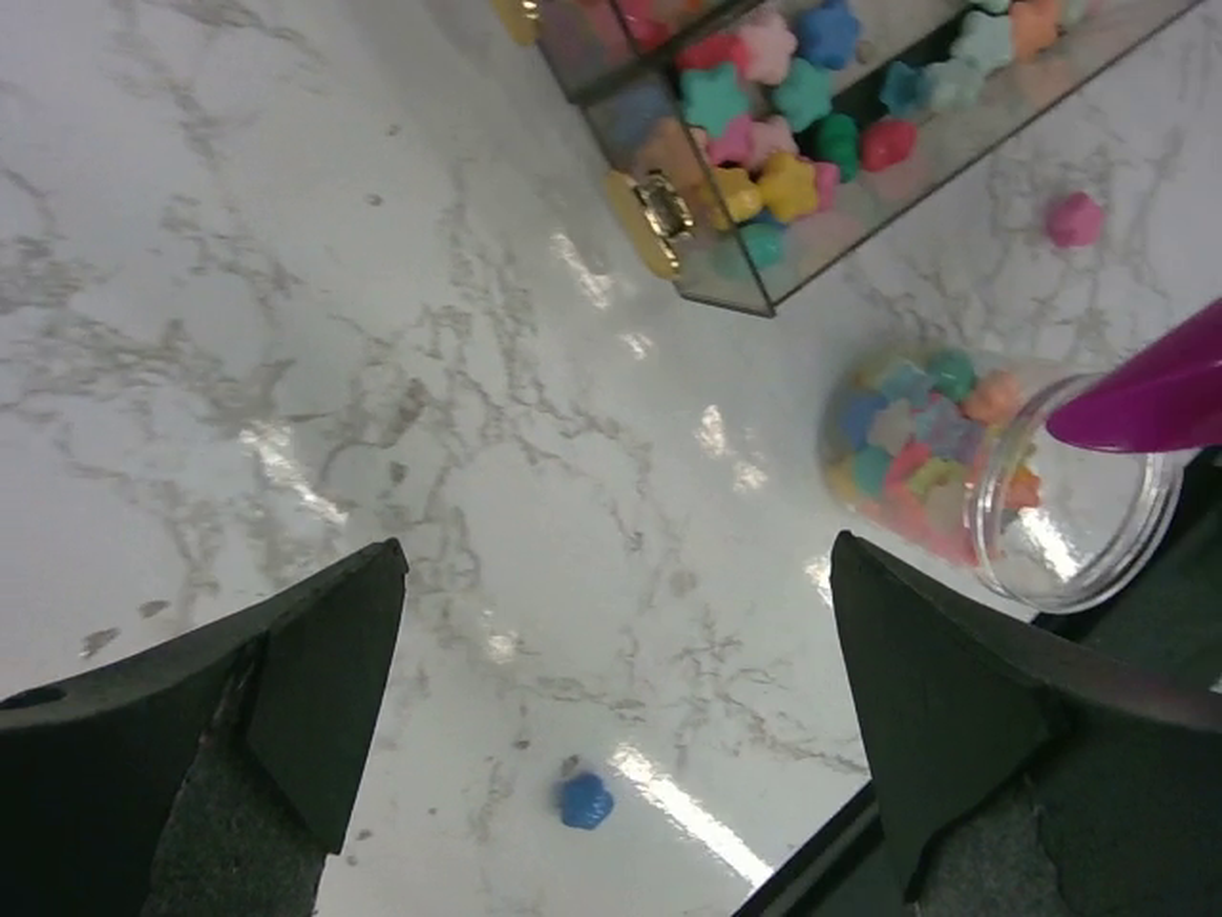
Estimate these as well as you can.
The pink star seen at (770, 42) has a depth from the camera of 25.5 cm.
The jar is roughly 7.9 cm across.
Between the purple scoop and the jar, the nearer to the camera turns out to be the purple scoop.
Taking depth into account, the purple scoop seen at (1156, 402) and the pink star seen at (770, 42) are 17.1 cm apart.
